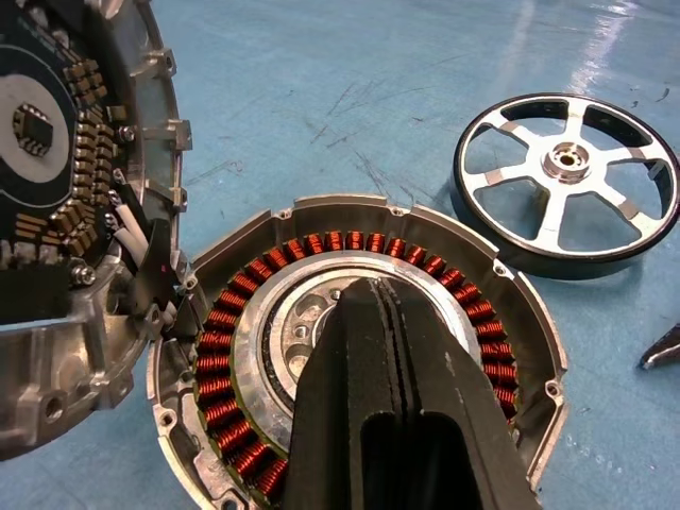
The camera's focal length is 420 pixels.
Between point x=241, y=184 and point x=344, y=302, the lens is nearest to point x=344, y=302.
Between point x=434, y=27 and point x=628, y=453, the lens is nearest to point x=628, y=453.
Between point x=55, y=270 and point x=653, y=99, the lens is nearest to point x=55, y=270.
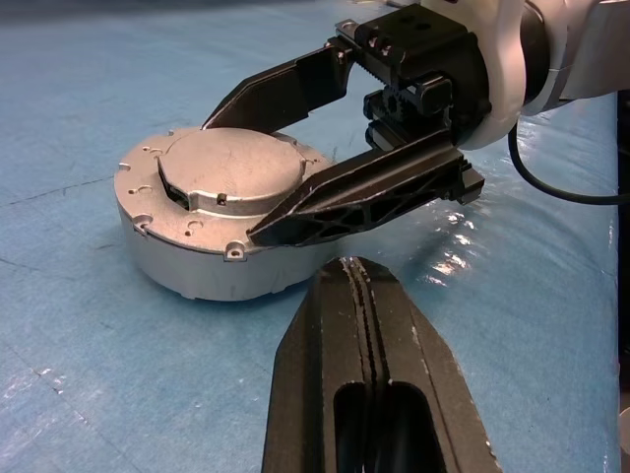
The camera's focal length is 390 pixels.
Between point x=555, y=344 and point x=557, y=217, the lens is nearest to point x=555, y=344.
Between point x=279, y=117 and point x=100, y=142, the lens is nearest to point x=279, y=117.
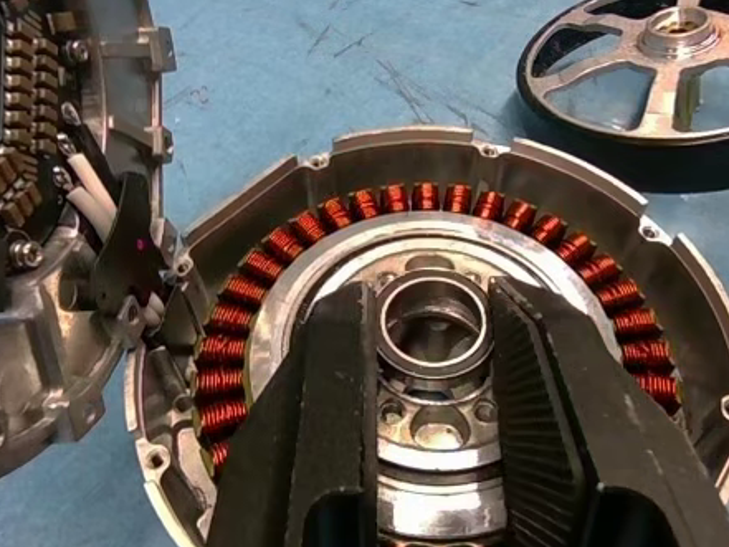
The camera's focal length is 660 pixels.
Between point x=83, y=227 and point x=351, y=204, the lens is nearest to point x=83, y=227.
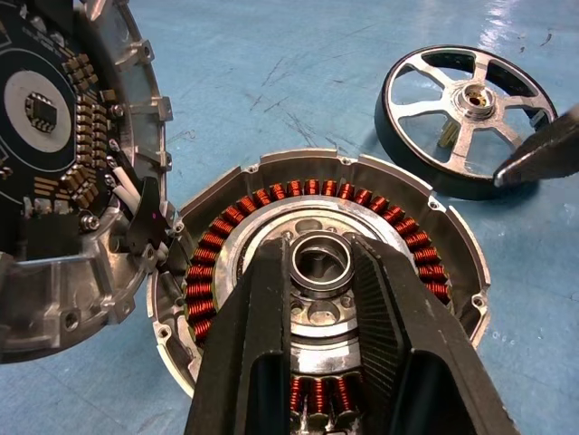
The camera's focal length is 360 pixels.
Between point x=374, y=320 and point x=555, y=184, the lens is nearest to point x=374, y=320.
